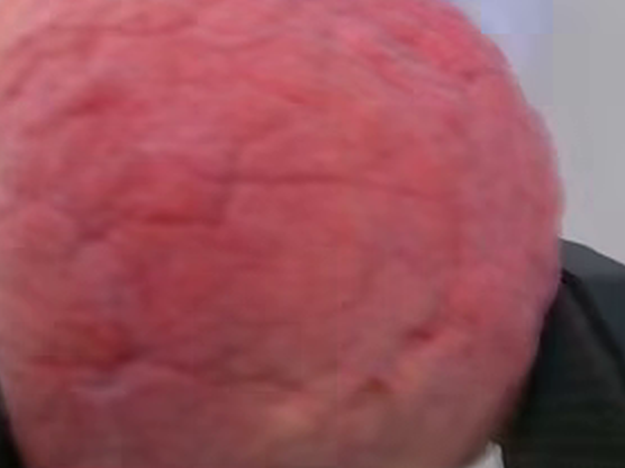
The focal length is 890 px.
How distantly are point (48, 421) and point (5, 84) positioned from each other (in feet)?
0.081

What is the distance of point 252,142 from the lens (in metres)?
0.061

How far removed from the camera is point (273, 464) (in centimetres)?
6.1

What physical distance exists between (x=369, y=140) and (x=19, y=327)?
28 millimetres

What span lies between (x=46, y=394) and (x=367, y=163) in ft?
0.091

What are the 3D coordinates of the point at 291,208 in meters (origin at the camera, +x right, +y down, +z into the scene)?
(-0.002, -0.002, 0.061)

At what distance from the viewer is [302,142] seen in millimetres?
62

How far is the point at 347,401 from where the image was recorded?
63mm

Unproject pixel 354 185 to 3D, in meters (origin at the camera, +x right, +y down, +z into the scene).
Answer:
(0.003, -0.003, 0.063)

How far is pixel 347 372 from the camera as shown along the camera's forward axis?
63 mm

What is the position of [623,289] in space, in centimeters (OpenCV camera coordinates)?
(2.5, 0.4, 7.8)

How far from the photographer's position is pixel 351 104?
0.066 metres

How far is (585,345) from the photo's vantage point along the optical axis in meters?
0.072

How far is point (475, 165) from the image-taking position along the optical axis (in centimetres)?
7.1

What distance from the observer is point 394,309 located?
65 mm

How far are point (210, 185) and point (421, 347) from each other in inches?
0.79

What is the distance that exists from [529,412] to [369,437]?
21 millimetres
